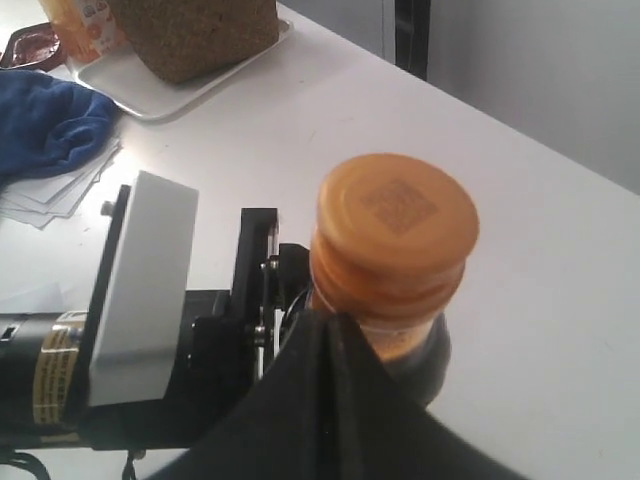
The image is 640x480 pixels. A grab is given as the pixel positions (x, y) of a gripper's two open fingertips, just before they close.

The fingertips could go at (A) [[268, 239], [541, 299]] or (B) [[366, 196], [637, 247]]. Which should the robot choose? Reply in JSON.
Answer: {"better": "A", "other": "slips"}

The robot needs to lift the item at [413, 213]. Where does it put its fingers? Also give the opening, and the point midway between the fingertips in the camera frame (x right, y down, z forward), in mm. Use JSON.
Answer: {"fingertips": [[278, 273], [504, 291]], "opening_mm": 61, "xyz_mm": [19, 17, 135]}

